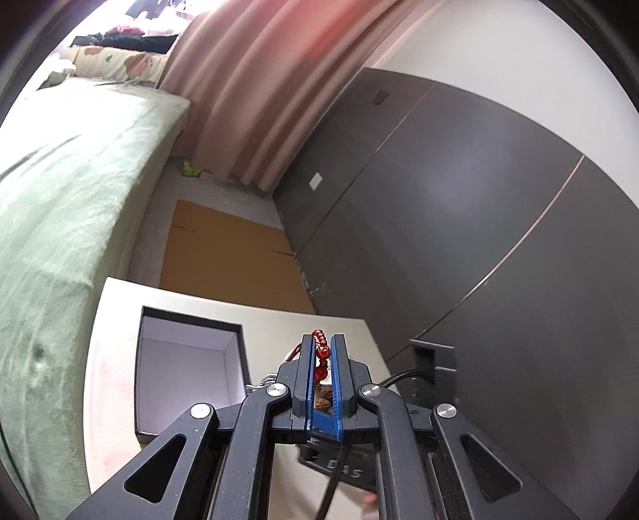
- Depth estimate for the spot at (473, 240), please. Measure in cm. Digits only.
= 63.1
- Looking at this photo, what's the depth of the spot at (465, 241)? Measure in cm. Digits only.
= 65.0
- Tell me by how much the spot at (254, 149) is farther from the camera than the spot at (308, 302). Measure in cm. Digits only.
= 19.9
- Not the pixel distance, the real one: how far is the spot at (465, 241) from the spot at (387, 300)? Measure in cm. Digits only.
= 34.0
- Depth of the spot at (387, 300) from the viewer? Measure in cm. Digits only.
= 84.2
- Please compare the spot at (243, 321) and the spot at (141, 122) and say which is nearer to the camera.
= spot at (243, 321)
